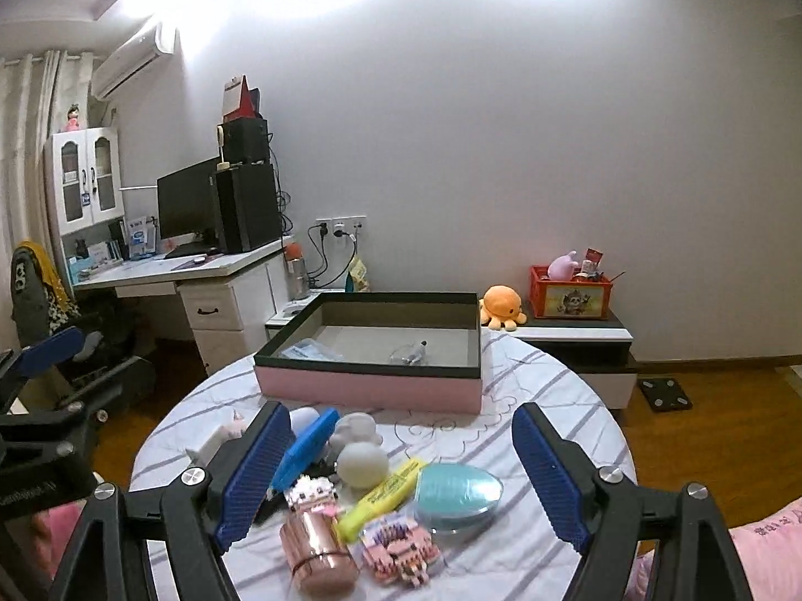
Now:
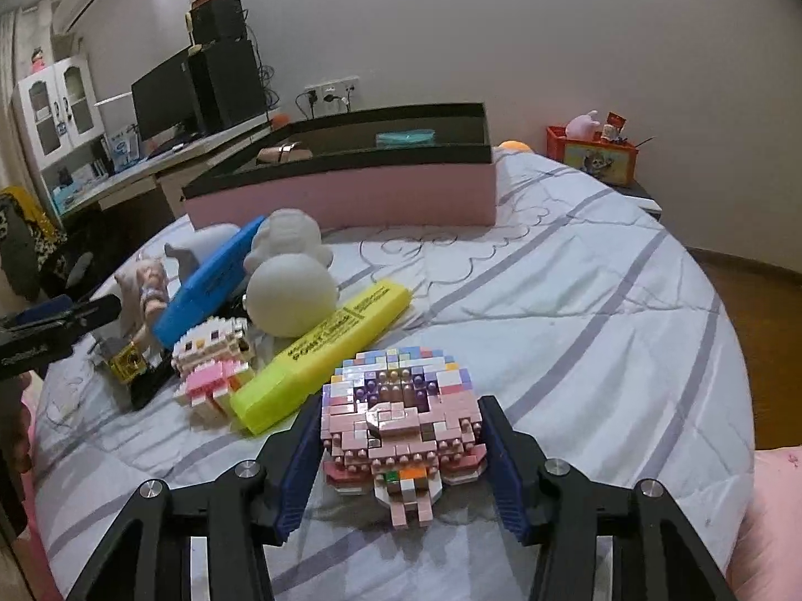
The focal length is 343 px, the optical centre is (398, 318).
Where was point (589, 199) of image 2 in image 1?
[547, 385]
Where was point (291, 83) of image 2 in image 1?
[304, 212]
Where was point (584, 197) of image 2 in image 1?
[543, 384]
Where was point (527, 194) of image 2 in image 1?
[503, 384]
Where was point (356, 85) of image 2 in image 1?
[364, 223]
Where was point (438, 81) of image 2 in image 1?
[437, 225]
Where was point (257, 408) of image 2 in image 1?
[354, 530]
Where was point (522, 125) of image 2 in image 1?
[509, 266]
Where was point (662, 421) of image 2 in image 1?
hidden
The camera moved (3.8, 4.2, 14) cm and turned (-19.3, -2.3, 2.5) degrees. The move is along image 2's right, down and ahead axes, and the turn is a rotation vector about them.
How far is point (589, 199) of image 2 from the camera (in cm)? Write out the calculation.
Same point in image 1: (547, 385)
Lens distortion: too large to triangulate
Depth ≈ 23.8 cm
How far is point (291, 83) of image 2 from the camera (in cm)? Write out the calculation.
Same point in image 1: (304, 212)
Lens distortion: too large to triangulate
Depth ≈ 113.4 cm
